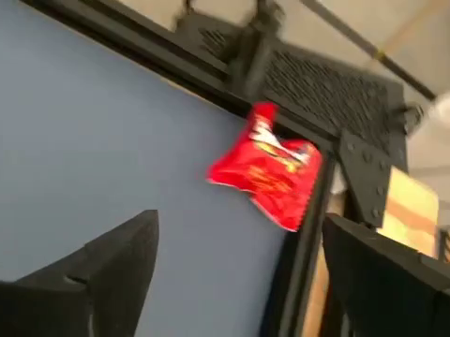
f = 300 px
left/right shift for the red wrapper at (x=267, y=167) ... right: 2 cm
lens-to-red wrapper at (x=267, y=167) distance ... 19 cm
